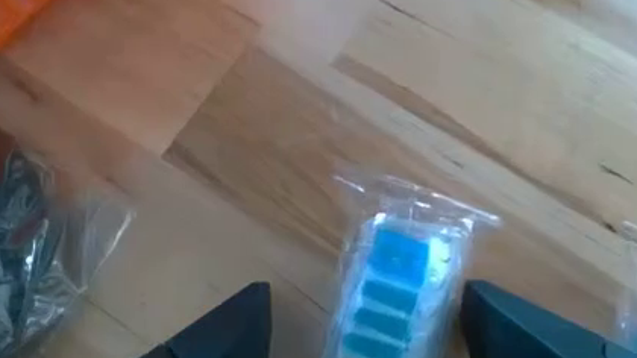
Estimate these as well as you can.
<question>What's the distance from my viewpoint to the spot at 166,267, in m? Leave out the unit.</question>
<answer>0.112</answer>
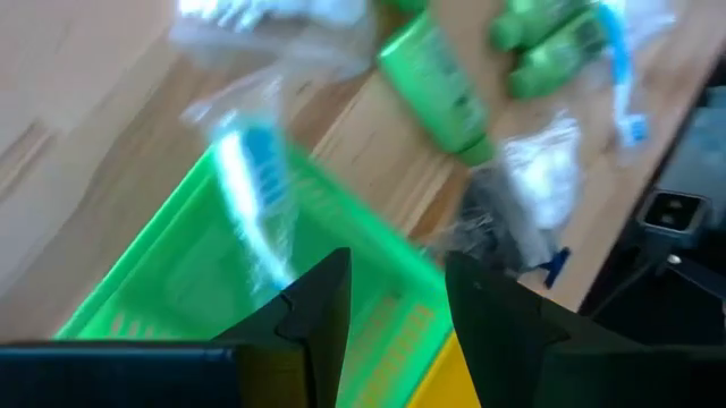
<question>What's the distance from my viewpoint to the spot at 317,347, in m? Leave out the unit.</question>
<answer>0.063</answer>
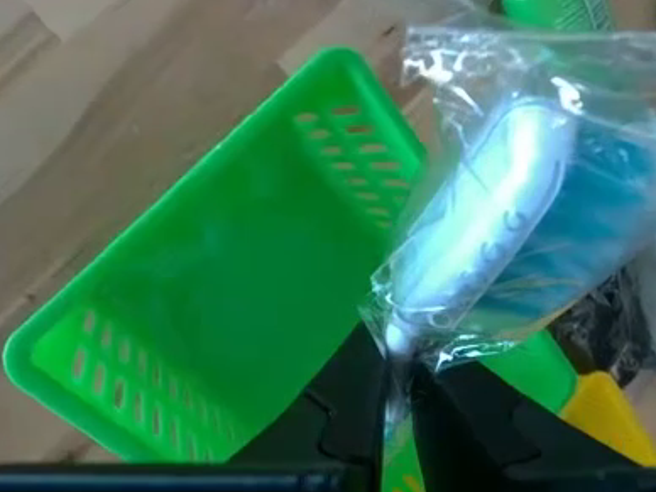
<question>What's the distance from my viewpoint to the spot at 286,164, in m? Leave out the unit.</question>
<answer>0.193</answer>
